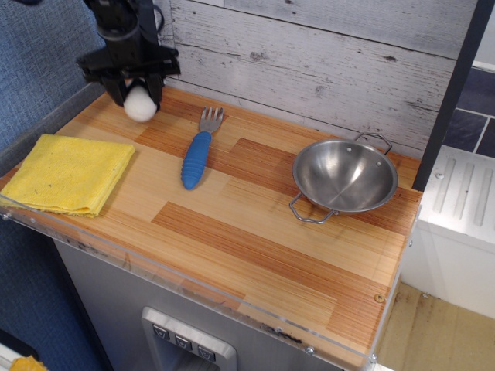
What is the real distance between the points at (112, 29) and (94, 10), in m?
0.024
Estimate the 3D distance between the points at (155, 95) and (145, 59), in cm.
4.9
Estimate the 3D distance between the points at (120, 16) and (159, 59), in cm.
6.8
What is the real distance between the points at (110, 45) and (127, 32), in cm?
2.6
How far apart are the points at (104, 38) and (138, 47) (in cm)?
3.8
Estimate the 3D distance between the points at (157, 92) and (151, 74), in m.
0.026
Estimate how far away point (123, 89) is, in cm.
53.2
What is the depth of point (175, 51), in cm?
48.6
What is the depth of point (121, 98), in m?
0.520
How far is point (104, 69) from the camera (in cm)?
48.9
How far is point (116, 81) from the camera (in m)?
0.498
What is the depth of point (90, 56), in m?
0.483
